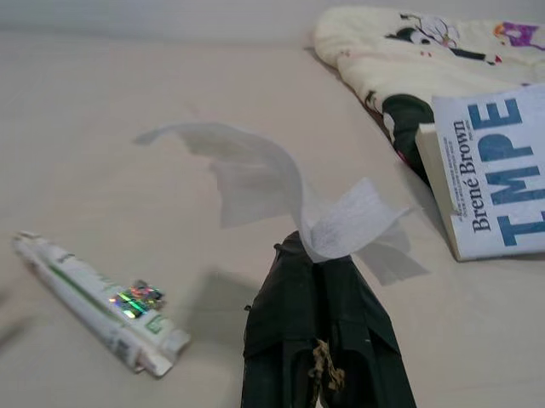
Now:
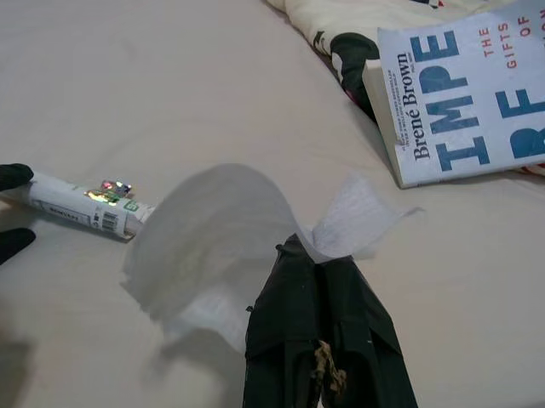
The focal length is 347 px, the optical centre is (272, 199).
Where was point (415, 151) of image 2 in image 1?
[474, 223]
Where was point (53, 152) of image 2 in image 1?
[115, 209]
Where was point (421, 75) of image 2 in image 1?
[480, 143]
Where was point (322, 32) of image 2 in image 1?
[374, 92]
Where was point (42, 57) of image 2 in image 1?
[114, 115]
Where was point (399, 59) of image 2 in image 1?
[456, 126]
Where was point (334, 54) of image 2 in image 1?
[386, 114]
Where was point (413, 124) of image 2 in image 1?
[471, 194]
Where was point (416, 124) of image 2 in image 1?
[475, 194]
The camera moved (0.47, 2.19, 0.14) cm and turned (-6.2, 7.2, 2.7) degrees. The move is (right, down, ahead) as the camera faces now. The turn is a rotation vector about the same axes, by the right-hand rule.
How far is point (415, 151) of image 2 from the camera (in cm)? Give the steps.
Match in image 1: (474, 223)
Lens distortion: small
Without the rotation = (474, 223) rotated by (6.2, -7.2, -2.7) degrees = (419, 177)
Disparity in y = 177 - 151 = 26 px
Pixels from centre = 177 - 199 = -22 px
Depth = (focal length * move down - pixels from centre * move ahead) / disparity = (347 * 2.19 - (-22) * 0.14) / 26 = (759.93 - (-3.08)) / 26 = 763.01 / 26 = 29.3 cm
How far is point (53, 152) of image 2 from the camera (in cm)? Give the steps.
Match in image 1: (115, 209)
Lens distortion: small
Without the rotation = (115, 209) rotated by (6.2, -7.2, -2.7) degrees = (58, 180)
Disparity in y = 180 - 152 = 28 px
Pixels from centre = 180 - 199 = -19 px
Depth = (focal length * move down - pixels from centre * move ahead) / disparity = (347 * 2.19 - (-19) * 0.14) / 28 = (759.93 - (-2.66)) / 28 = 762.59 / 28 = 27.2 cm
